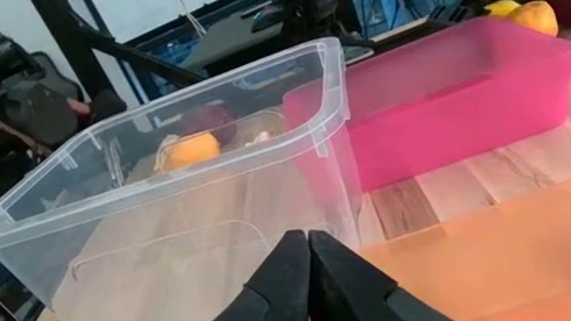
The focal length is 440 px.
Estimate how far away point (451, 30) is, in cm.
51.4
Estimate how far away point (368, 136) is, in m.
0.383
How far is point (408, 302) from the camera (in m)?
0.069
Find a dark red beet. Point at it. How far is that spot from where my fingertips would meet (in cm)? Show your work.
Where the fingertips would meet: pixel (314, 249), depth ≈ 10.9 cm
Dark red beet: pixel (206, 119), depth ≈ 39.2 cm
Ahead = object depth - fingertip depth = 39.2 - 10.9 = 28.3 cm
Right of the fingertips ≈ -6.8 cm
Down from the fingertips ≈ -6.8 cm
Total distance = √(ahead² + right² + down²) = √(28.3² + (-6.8)² + (-6.8)²) = 29.9 cm
